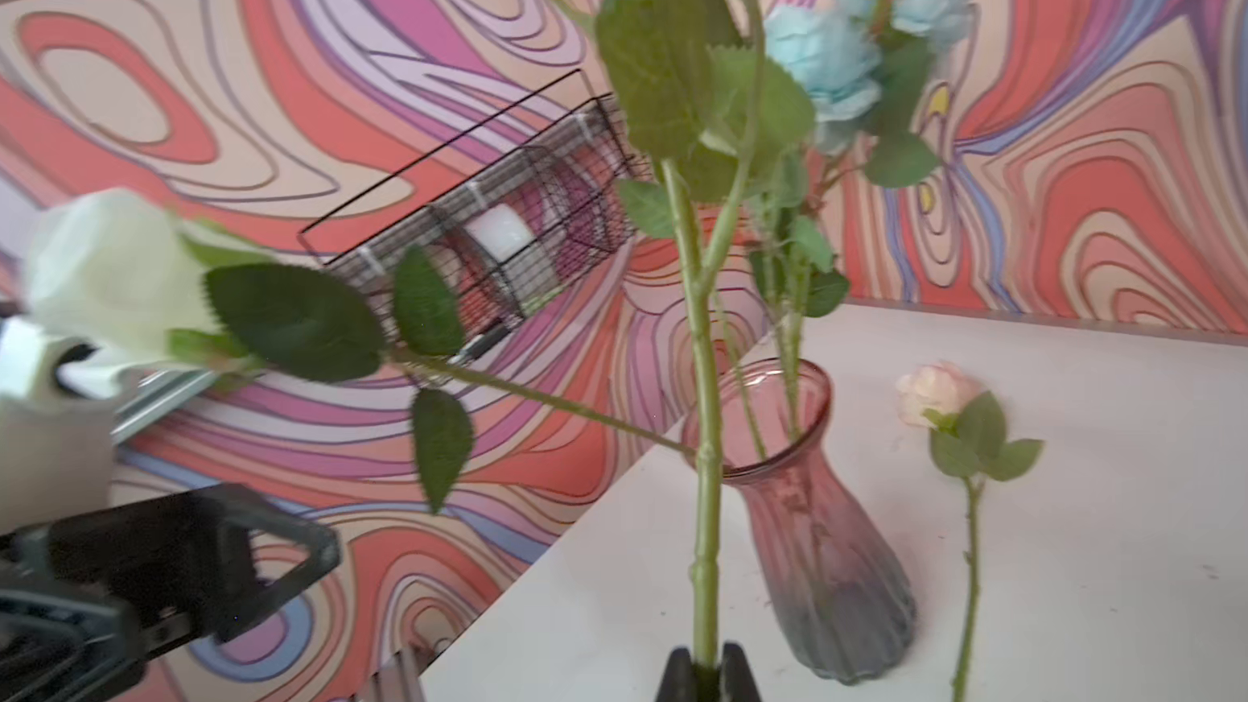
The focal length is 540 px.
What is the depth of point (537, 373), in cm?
71.2
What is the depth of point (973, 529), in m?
0.441
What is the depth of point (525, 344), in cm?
69.5
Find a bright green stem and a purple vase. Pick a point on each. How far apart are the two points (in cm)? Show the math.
Bright green stem: pixel (974, 486), depth ≈ 47.2 cm
Purple vase: pixel (839, 591), depth ≈ 35.1 cm
Gap in the image plane ≈ 15.5 cm
Depth gap = 47.2 - 35.1 = 12.1 cm
Total distance = √(gap in the image plane² + depth gap²) = √(15.5² + 12.1²) = 19.7 cm
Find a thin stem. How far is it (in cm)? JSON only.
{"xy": [426, 365], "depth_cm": 21.2}
